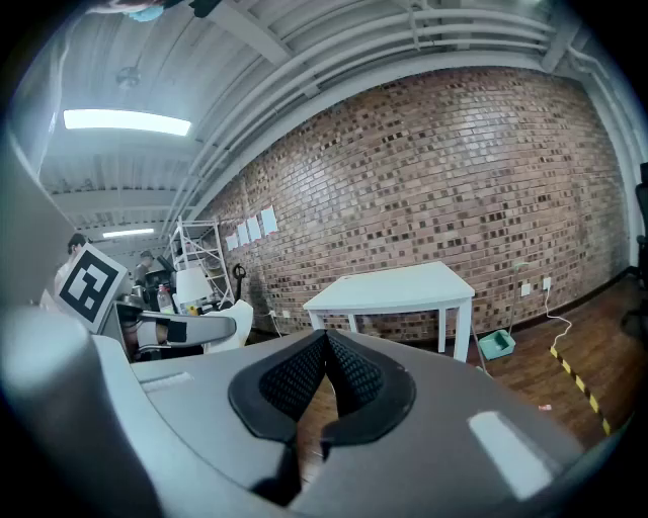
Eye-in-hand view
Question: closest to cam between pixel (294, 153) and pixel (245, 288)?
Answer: pixel (294, 153)

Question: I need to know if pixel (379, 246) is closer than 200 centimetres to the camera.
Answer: yep

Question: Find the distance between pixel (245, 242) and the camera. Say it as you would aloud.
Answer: one hundred ninety-seven centimetres

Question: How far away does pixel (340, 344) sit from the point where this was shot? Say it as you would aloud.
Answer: nine centimetres

